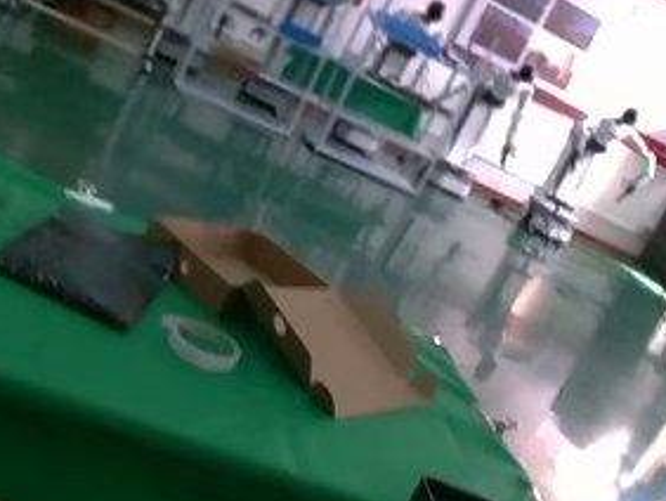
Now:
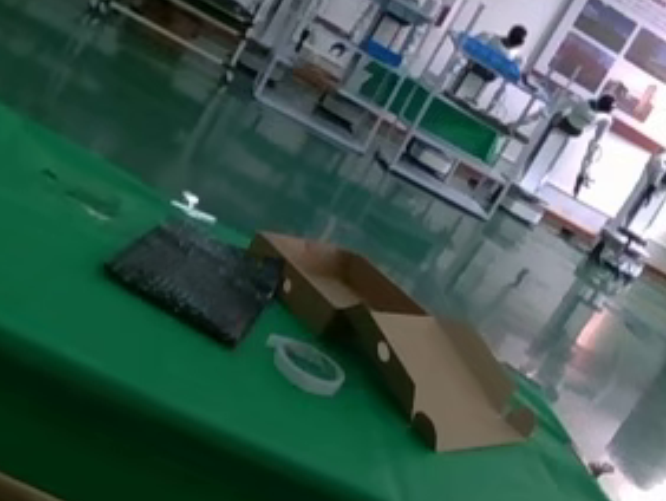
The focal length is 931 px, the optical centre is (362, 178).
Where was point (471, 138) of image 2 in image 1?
[396, 115]
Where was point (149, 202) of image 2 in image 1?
[42, 192]
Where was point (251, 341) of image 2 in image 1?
[145, 323]
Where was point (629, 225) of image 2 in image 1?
[556, 192]
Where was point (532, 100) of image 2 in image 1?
[454, 74]
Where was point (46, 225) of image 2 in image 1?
out of view
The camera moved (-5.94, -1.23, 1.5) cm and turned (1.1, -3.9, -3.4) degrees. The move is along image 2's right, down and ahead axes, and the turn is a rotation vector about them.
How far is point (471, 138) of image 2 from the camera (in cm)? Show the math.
Same point in image 1: (396, 115)
Lens distortion: small
Corrected for the turn = (396, 115) rotated by (-1.1, 3.9, 3.4) degrees = (463, 137)
Parallax in x = 463 - 471 = -8 px, too small to triangulate
Depth ≈ 701.0 cm
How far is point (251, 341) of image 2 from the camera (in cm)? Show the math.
Same point in image 1: (145, 323)
Lens distortion: small
Corrected for the turn = (145, 323) rotated by (-1.1, 3.9, 3.4) degrees = (202, 328)
Parallax in x = 202 - 251 = -49 px
Pixels from centre = 202 - 362 = -160 px
Depth = (focal length * move right - pixels from centre * move ahead) / parallax = (931 * (-5.94) - (-160) * 1.5) / (-49) = (-5530.14 - (-240)) / (-49) = -5290.14 / (-49) = 108.0 cm
